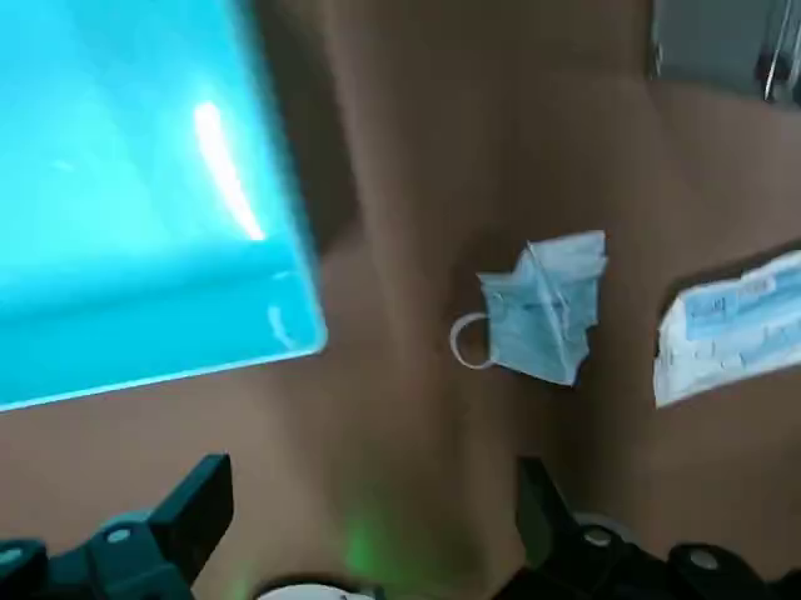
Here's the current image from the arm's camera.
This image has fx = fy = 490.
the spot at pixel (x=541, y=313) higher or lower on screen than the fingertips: higher
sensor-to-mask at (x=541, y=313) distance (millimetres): 399
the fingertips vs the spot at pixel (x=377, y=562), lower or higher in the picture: higher
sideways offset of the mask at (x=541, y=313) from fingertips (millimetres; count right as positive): +118
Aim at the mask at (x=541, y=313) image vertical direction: up
